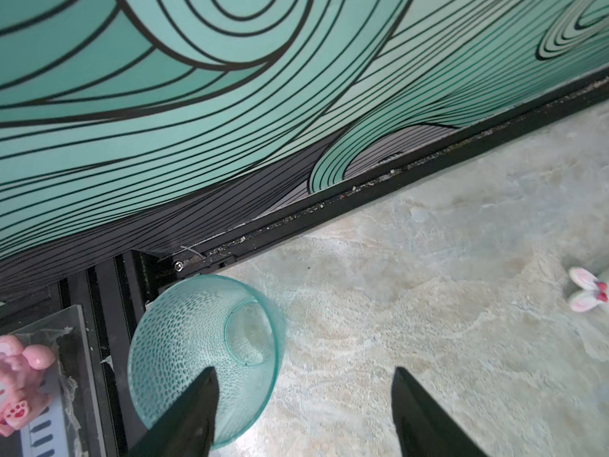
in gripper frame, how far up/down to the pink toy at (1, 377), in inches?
down: 4.0 inches
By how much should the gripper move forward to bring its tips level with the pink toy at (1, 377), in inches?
3.0 inches
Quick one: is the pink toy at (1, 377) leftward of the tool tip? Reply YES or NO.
YES
